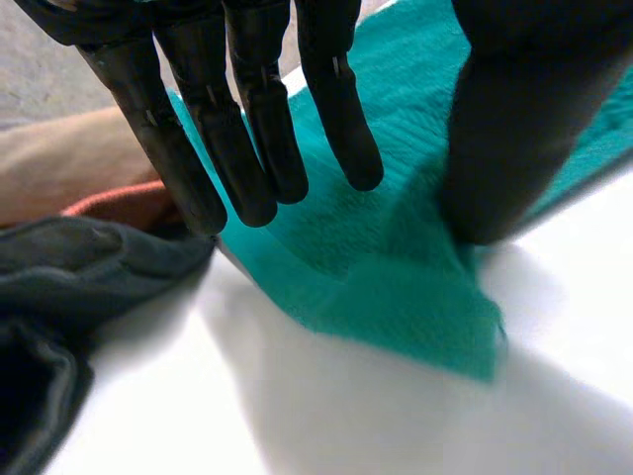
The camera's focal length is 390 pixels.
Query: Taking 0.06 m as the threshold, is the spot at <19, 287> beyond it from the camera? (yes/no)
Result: Yes
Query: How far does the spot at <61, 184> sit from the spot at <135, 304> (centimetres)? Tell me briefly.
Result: Going straight from the spot at <135, 304> to the spot at <61, 184> covers 8.9 cm.
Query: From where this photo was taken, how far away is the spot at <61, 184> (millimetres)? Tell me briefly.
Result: Along the camera's viewing axis, the spot at <61, 184> is 219 mm out.
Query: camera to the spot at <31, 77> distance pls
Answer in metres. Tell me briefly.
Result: From the lens, the spot at <31, 77> is about 0.478 m away.
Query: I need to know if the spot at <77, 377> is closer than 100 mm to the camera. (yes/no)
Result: No
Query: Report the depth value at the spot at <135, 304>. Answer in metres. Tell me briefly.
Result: Relative to the camera, the spot at <135, 304> sits at a depth of 0.190 m.
